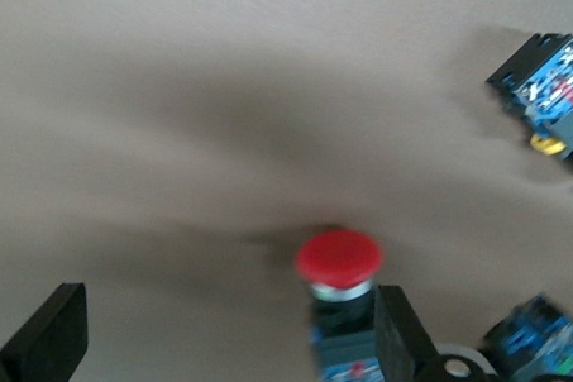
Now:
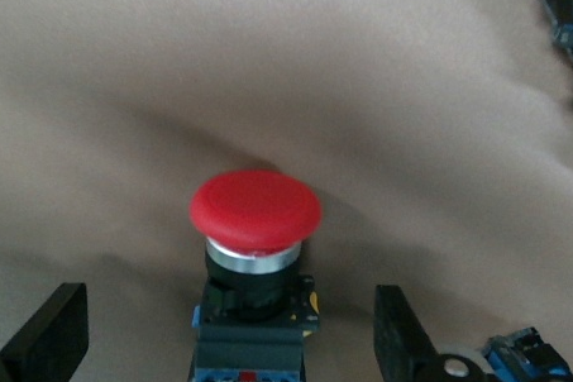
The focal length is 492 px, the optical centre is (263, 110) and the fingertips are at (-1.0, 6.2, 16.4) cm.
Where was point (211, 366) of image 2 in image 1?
[333, 364]
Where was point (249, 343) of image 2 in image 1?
[354, 344]
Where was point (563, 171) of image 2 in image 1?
[530, 185]
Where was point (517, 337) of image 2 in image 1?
[532, 302]
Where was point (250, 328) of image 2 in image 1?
[353, 334]
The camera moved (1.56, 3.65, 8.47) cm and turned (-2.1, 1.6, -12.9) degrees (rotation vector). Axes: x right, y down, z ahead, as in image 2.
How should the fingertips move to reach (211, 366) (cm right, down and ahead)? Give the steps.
Same point in image 1: (333, 364)
Lens distortion: small
With the camera's turn undone = (333, 364) rotated by (2.1, -1.6, 12.9) degrees = (263, 349)
Disparity in x = 263 - 211 = 52 px
Pixels from centre = 263 - 263 = 0 px
Depth = (focal length * move right - pixels from centre * move ahead) / disparity = (492 * 1.56 - 0 * 8.47) / 52 = (767.52 - 0) / 52 = 767.52 / 52 = 14.8 cm
Right of the camera = (x - centre x) * depth / focal length = (211 - 263) * 14.8 / 492 = -1.6 cm
Down from the camera = (y - centre y) * depth / focal length = (366 - 110) * 14.8 / 492 = 7.7 cm
Offset = (right, down, depth) - fingertips = (-1.6, 7.7, 14.8) - (-1.0, 6.2, 16.4) = (-0.6, 1.5, -1.6) cm
Between the fingers? maybe
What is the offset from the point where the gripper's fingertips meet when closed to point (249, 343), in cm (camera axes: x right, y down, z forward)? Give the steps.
Same point in image 1: (354, 344)
Lens distortion: small
With the camera's turn undone = (354, 344) rotated by (2.1, -1.6, 12.9) degrees = (287, 334)
Disparity in x = 287 - 249 = 38 px
Pixels from centre = 287 - 263 = 24 px
Depth = (focal length * move right - pixels from centre * move ahead) / disparity = (492 * 1.56 - 24 * 8.47) / 38 = (767.52 - 203.28) / 38 = 564.24 / 38 = 14.8 cm
Right of the camera = (x - centre x) * depth / focal length = (249 - 263) * 14.8 / 492 = -0.4 cm
Down from the camera = (y - centre y) * depth / focal length = (343 - 110) * 14.8 / 492 = 7.0 cm
Offset = (right, down, depth) - fingertips = (-0.4, 7.0, 14.8) - (-1.0, 6.2, 16.4) = (0.6, 0.8, -1.6) cm
Between the fingers? yes
